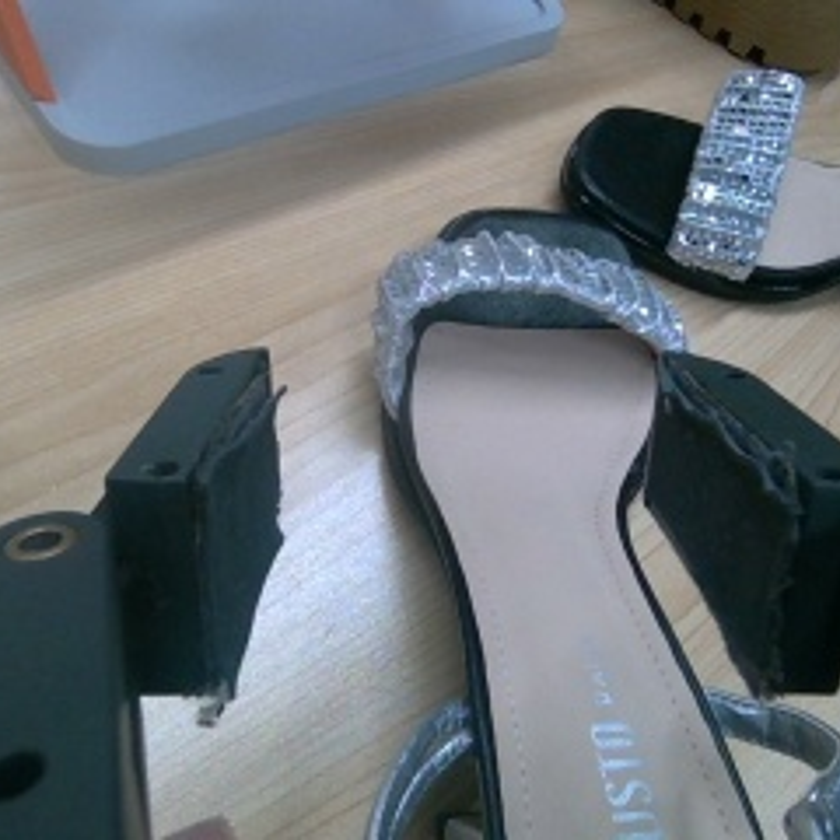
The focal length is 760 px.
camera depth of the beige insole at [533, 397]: 22.9 cm.
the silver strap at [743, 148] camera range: 27.1 cm.
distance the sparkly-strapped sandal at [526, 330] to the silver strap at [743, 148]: 11.1 cm.
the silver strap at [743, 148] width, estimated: 2.9 cm.
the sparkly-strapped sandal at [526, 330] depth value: 24.1 cm.
